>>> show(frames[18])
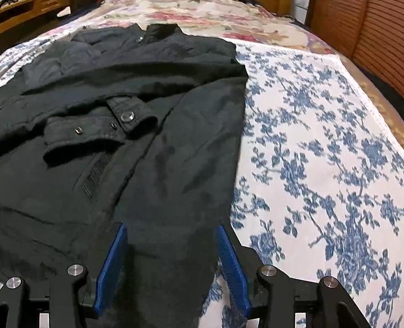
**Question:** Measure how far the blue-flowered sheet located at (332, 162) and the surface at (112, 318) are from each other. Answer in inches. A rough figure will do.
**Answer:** 9 inches

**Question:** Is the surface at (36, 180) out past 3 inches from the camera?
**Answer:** Yes

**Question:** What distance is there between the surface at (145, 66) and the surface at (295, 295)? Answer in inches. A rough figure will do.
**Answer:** 11 inches

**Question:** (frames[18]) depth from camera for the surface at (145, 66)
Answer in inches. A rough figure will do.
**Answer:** 10 inches

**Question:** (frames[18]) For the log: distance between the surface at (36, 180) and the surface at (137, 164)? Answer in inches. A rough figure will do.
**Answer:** 3 inches

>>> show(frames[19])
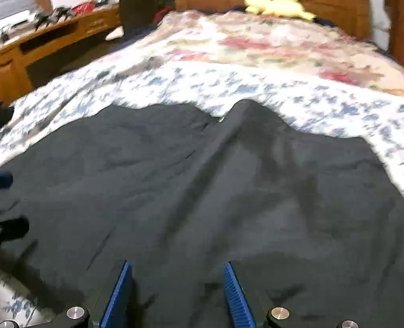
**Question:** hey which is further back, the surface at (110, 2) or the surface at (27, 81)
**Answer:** The surface at (110, 2)

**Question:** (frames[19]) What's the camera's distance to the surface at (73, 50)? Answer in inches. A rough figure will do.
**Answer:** 52 inches

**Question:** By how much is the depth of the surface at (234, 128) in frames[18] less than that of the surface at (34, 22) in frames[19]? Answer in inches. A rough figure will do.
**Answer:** 43 inches

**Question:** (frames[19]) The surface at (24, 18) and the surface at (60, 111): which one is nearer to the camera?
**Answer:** The surface at (60, 111)

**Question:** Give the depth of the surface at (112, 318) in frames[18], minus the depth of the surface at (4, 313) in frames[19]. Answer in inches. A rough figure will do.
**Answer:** -2 inches

